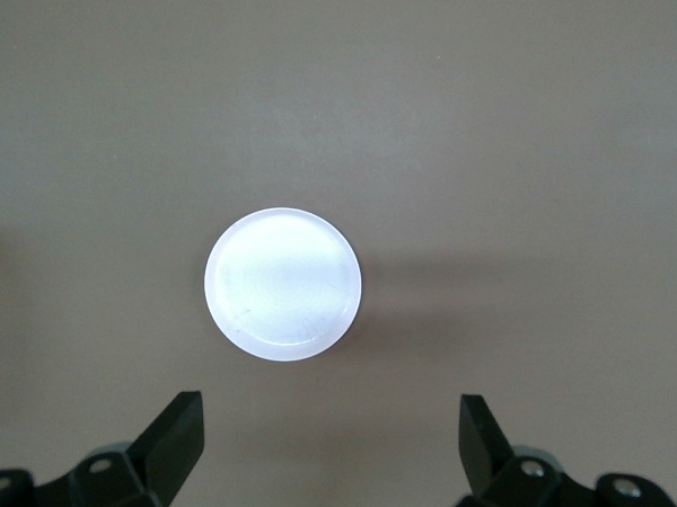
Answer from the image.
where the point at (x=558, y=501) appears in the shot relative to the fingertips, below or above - below
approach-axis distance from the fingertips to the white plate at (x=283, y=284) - 365 mm
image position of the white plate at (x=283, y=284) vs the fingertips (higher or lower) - higher
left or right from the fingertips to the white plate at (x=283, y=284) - left
